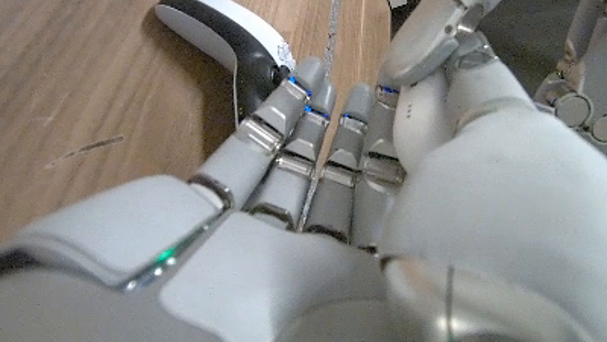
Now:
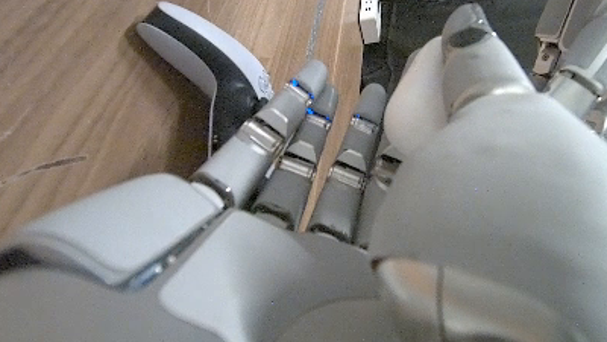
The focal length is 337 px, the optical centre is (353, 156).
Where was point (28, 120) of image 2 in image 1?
[66, 106]
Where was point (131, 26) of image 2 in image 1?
[150, 9]
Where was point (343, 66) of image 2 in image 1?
[370, 34]
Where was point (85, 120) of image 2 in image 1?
[118, 103]
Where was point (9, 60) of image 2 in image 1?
[42, 51]
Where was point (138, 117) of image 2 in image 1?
[168, 98]
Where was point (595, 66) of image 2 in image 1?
moved
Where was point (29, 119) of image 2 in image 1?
[67, 105]
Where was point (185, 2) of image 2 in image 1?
out of view
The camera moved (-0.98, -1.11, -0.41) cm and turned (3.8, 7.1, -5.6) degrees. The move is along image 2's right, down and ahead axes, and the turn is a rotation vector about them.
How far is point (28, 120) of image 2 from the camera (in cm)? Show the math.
Same point in image 1: (66, 106)
Lens distortion: small
Without the rotation = (66, 106) rotated by (-3.8, -7.1, 5.6) degrees = (-5, 91)
Disparity in x = -5 - 28 = -33 px
Pixels from centre = -5 - 353 = -358 px
Depth = (focal length × move right - pixels from centre × move ahead) / disparity = (337 × (-0.98) - (-358) × (-0.41)) / (-33) = (-330.26 - 146.78) / (-33) = -477.04 / (-33) = 14.5 cm
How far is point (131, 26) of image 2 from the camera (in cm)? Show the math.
Same point in image 1: (150, 9)
Lens distortion: small, but non-square pixels can throw off triangulation
Depth by eye ≈ 19.6 cm
